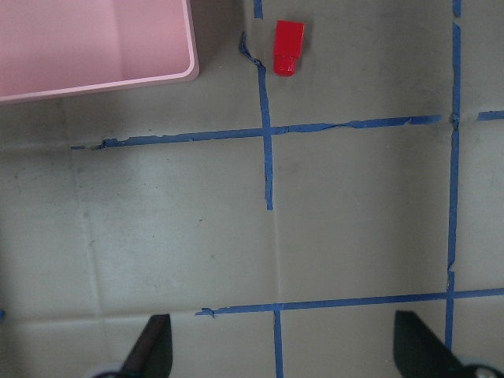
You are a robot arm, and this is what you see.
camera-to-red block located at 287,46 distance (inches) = 16
